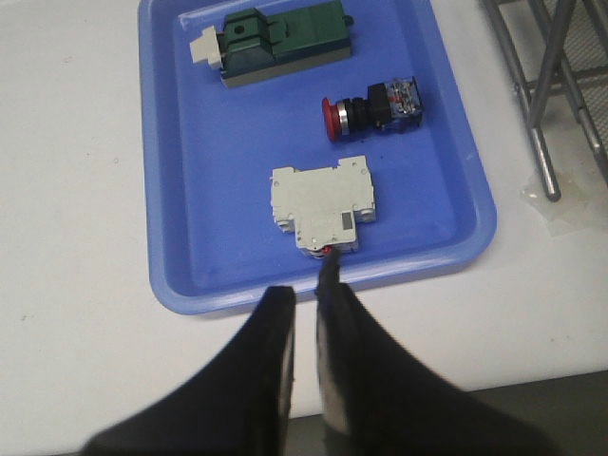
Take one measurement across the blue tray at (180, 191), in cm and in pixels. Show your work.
Actual span ≈ 25.5 cm
Edge pixels: (144, 158), (474, 142)
Apparent span = √((474 - 144)² + (158 - 142)²) = 330 px
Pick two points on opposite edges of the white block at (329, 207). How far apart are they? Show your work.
Actual span ≈ 7.3 cm
Edge pixels: (273, 216), (374, 201)
Apparent span = √((374 - 273)² + (216 - 201)²) = 102 px
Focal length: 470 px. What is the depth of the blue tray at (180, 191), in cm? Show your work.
Distance = focal length × actual span / apparent span = 470 × 25.5 / 330 = 36.3 cm
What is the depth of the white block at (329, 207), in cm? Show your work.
Distance = focal length × actual span / apparent span = 470 × 7.3 / 102 = 33.6 cm
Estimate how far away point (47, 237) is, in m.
0.410
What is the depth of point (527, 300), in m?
0.328
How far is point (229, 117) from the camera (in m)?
0.410
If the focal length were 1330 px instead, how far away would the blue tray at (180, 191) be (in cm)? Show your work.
Distance = focal length × actual span / apparent span = 1330 × 25.5 / 330 = 102.8 cm
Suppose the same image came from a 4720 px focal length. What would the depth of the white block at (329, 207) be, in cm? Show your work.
Distance = focal length × actual span / apparent span = 4720 × 7.3 / 102 = 337.8 cm
